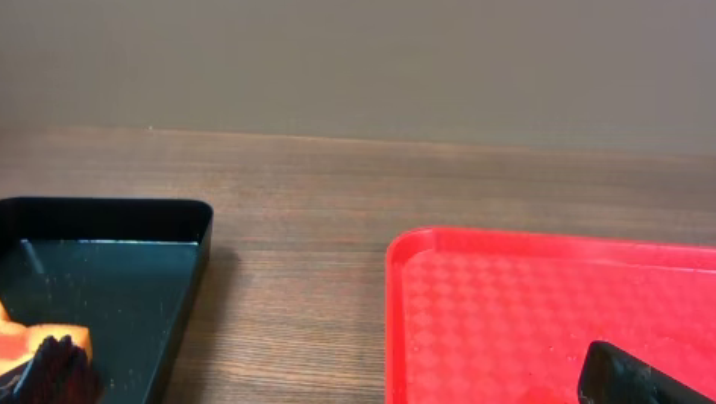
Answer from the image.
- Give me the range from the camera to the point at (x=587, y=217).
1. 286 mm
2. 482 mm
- 2. 482 mm
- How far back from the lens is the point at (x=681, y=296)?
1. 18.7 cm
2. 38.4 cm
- 2. 38.4 cm
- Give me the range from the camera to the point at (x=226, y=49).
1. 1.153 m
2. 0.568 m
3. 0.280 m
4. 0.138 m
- 2. 0.568 m
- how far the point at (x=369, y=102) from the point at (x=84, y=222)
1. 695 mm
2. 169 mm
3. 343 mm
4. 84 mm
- 3. 343 mm
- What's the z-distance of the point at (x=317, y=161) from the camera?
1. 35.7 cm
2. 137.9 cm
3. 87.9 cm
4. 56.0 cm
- 4. 56.0 cm
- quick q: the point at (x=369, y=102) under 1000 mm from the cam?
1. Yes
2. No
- 1. Yes
